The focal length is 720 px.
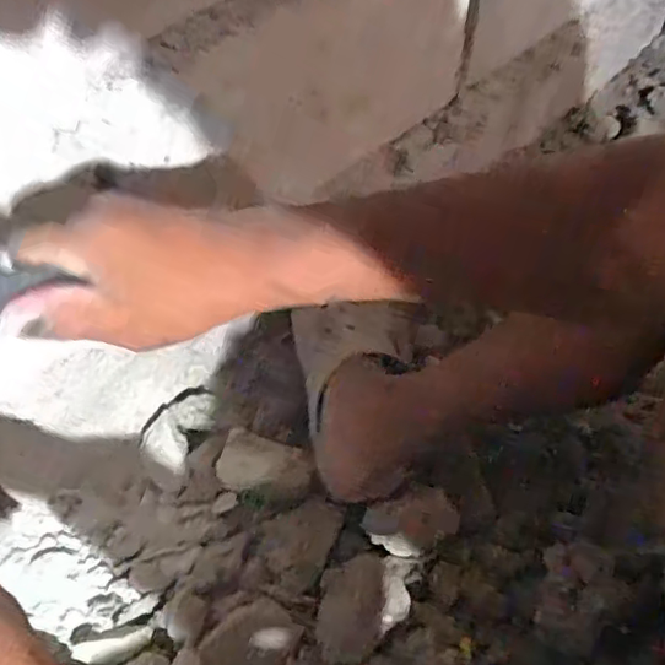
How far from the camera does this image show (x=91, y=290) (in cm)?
33.6

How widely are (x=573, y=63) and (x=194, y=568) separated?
762 mm

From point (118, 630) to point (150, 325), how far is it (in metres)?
0.391

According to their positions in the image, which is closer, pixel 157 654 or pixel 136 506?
pixel 157 654

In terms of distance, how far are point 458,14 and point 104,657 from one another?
667mm

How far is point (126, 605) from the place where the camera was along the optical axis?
2.099 feet

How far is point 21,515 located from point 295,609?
0.271 m

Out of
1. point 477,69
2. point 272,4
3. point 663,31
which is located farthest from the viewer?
point 663,31

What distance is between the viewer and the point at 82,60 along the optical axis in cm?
45.5

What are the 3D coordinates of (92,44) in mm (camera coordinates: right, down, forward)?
(-147, -177, 453)

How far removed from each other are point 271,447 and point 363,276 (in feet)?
1.271

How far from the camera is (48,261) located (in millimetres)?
337

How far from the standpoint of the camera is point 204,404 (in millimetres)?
742

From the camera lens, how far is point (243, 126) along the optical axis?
586 mm

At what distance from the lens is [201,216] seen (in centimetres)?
36.1

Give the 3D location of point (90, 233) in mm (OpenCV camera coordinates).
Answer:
(-113, -46, 342)

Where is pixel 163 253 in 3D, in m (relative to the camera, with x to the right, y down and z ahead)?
(-0.081, -0.038, 0.349)

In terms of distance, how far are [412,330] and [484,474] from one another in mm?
157

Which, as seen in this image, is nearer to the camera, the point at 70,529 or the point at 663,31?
the point at 70,529

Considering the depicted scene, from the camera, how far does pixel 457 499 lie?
70.5cm

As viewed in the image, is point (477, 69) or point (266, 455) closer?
point (266, 455)

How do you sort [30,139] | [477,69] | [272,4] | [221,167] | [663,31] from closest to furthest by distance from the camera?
[30,139]
[272,4]
[221,167]
[477,69]
[663,31]

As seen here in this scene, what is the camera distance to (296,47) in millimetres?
582
